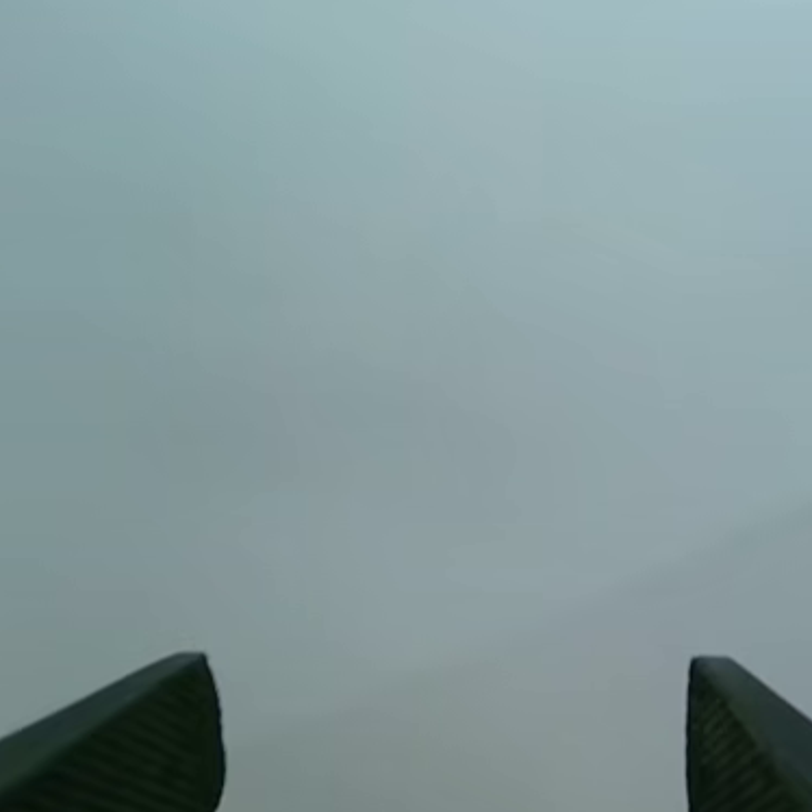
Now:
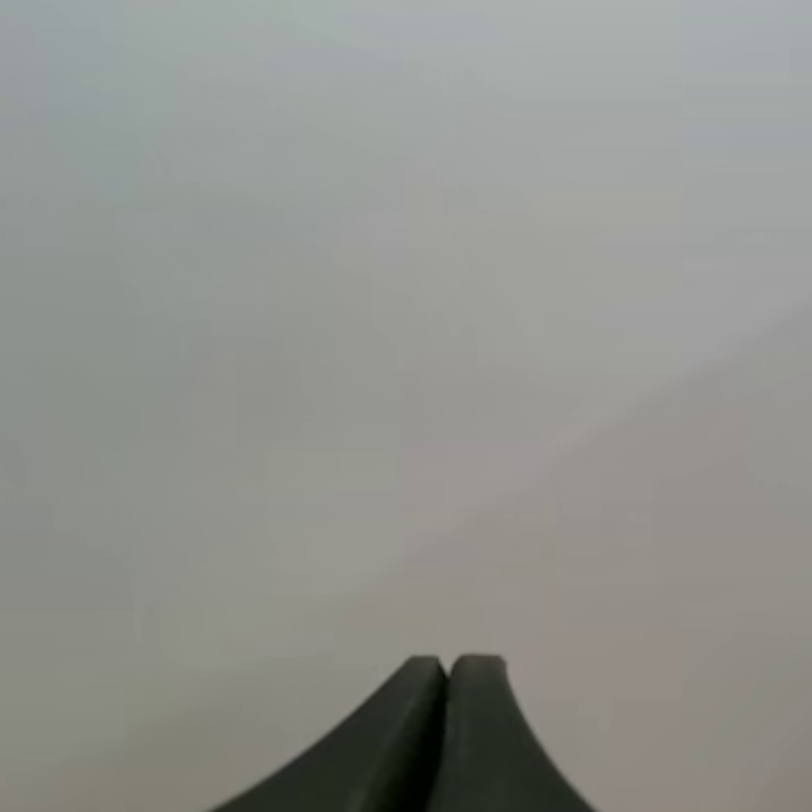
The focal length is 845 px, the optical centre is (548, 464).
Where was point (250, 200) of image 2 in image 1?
[317, 269]
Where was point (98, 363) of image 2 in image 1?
[120, 417]
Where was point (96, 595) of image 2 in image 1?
[70, 663]
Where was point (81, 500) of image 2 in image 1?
[73, 559]
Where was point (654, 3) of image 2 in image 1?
[789, 125]
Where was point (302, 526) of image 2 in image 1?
[310, 621]
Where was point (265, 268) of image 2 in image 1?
[320, 342]
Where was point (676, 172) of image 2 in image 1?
[782, 304]
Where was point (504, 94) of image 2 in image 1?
[612, 197]
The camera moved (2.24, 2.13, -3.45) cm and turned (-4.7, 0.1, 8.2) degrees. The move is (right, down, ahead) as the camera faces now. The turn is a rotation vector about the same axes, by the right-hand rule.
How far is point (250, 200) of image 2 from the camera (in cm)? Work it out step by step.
In image 1: (317, 269)
Lens distortion: small
Corrected for the turn = (317, 269) rotated by (4.7, -0.1, -8.2) degrees = (280, 231)
Shift in y = 231 - 200 = 31 px
Pixels from centre = 231 - 464 = -233 px
Depth = (focal length * move down - pixels from centre * move ahead) / shift = (845 * 2.13 - (-233) * (-3.45)) / 31 = (1799.85 - 803.85) / 31 = 996 / 31 = 32.1 cm
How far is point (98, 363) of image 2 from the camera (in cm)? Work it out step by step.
In image 1: (120, 417)
Lens distortion: small
Corrected for the turn = (120, 417) rotated by (4.7, -0.1, -8.2) degrees = (109, 409)
Shift in y = 409 - 363 = 46 px
Pixels from centre = 409 - 464 = -55 px
Depth = (focal length * move down - pixels from centre * move ahead) / shift = (845 * 2.13 - (-55) * (-3.45)) / 46 = (1799.85 - 189.75) / 46 = 1610.1 / 46 = 35.0 cm
